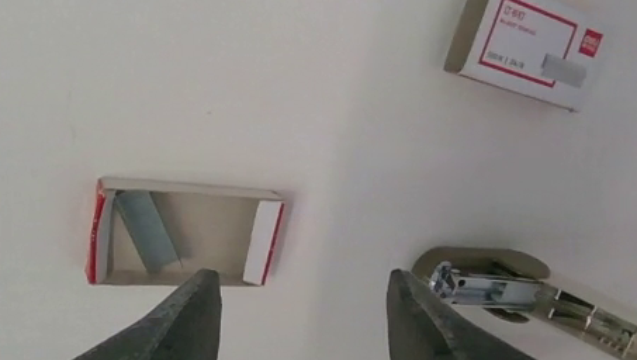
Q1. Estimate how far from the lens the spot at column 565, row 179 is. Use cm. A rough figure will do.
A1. approx. 30 centimetres

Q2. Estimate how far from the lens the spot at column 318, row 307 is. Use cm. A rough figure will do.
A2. approx. 27 centimetres

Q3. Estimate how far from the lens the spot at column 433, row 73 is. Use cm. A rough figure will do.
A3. approx. 25 centimetres

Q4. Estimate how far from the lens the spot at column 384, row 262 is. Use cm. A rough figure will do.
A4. approx. 27 centimetres

